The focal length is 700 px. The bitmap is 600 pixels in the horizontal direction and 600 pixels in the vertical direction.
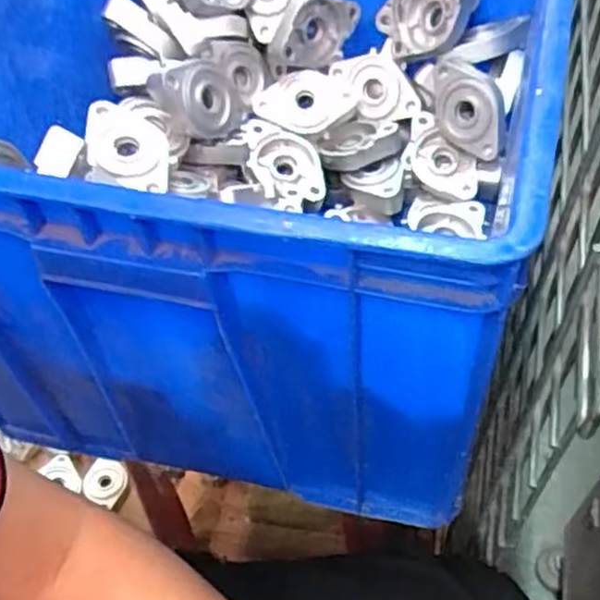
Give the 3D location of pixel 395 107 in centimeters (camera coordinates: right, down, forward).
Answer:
(10.1, -19.2, 75.3)

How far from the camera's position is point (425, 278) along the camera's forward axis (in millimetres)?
334

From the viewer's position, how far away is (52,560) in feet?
1.19

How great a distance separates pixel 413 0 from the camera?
73.2 cm

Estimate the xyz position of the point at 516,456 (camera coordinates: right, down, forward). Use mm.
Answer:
(153, 112, 473)

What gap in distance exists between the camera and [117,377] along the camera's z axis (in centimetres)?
49.6

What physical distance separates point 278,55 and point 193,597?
1.736 ft

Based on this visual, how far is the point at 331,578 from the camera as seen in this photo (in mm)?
483

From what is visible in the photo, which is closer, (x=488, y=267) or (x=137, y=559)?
(x=488, y=267)

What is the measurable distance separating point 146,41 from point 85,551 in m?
0.46

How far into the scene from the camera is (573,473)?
116.0 centimetres

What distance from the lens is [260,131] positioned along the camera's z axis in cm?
71.9

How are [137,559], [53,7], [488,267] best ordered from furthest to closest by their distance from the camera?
[53,7]
[137,559]
[488,267]

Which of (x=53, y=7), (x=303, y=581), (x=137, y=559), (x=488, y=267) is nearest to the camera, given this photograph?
(x=488, y=267)

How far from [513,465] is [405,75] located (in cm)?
43.5

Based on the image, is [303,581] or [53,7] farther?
[53,7]

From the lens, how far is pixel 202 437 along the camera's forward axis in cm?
52.8

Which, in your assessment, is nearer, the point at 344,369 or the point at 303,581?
the point at 344,369

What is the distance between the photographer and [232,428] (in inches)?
20.04

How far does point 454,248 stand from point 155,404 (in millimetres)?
282

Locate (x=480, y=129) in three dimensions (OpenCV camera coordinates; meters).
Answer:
(0.180, -0.162, 0.709)

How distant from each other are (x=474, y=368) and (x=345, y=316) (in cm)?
7.6

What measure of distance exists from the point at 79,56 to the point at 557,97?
431 millimetres
